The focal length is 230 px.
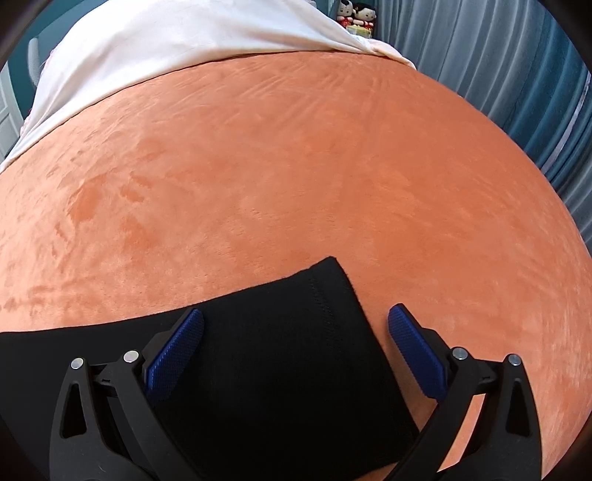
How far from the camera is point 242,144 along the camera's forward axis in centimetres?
19.4

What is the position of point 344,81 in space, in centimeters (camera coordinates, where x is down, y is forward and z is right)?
(-28.2, 32.7, 8.7)

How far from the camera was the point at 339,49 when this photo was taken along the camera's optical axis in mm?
514

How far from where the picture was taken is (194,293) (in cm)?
11.7

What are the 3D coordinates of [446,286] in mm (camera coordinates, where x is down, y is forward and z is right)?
(30, 128, 101)

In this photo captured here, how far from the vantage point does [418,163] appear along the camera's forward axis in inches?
7.88

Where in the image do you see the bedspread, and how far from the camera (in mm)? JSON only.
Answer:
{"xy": [296, 167], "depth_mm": 179}

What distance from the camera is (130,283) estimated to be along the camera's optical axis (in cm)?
11.5

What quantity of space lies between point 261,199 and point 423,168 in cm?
16.4

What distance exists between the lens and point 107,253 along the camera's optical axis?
124 millimetres

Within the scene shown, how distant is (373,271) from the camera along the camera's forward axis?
132 millimetres

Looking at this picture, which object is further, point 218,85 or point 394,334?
point 218,85

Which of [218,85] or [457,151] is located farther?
[218,85]

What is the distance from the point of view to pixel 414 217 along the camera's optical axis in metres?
0.16

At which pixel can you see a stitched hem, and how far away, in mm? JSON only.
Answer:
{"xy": [326, 292], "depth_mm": 121}

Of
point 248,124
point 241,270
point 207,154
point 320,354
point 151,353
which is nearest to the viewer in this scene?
point 151,353

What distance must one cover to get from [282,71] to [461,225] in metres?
0.39

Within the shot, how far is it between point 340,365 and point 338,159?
6.33 inches

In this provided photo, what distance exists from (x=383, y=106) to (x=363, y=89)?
2.83 inches
